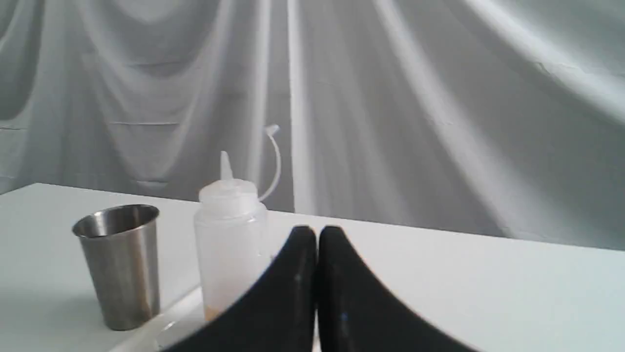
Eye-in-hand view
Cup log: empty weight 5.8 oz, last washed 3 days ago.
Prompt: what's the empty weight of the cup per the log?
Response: The cup's empty weight is 5.8 oz.

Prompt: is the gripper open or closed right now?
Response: Closed, or very nearly

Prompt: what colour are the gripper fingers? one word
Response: Black

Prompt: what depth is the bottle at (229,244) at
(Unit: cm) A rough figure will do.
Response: 40 centimeters

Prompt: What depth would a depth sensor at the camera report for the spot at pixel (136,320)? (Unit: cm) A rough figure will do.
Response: 50 centimeters

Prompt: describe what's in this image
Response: A metal cup and a squeeze bottle stand on a white table in front of a pale curtain, with dark gripper fingers at the bottom of the frame.

